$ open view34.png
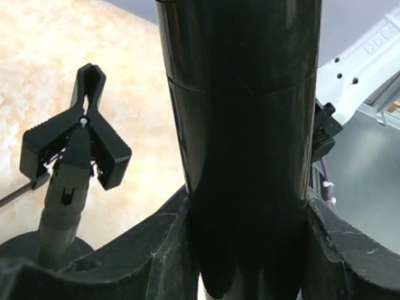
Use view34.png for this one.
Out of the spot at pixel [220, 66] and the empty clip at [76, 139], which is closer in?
the spot at pixel [220, 66]
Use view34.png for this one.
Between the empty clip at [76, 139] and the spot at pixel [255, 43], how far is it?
15.2 centimeters
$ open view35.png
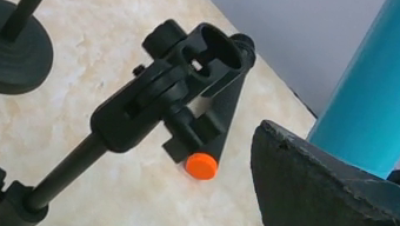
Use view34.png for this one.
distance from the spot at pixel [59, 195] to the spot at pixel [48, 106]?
29.6 centimeters
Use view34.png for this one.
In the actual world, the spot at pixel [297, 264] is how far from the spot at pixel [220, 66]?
6.6 centimeters
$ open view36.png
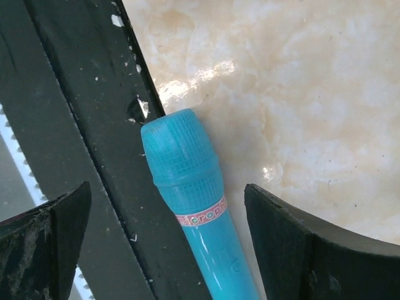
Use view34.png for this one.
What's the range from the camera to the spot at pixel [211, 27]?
7.6 centimeters
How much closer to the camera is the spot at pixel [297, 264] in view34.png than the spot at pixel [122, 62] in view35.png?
47.4 centimeters
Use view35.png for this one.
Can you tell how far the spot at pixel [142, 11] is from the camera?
66.6 centimeters
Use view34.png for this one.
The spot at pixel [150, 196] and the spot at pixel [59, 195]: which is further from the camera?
the spot at pixel [150, 196]
